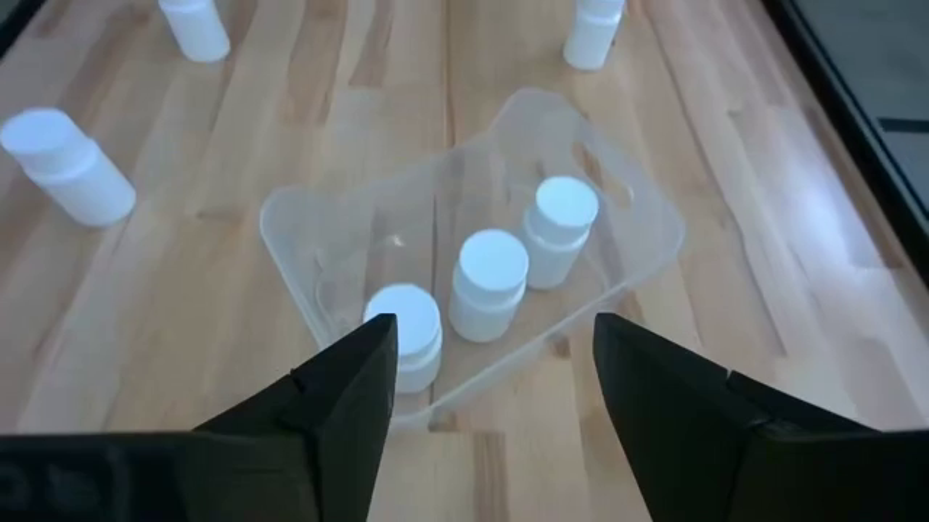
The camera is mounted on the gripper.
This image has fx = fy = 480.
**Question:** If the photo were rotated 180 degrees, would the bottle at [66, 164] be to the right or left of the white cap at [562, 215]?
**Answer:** Right.

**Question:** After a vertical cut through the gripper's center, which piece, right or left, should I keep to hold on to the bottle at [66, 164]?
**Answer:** Left.

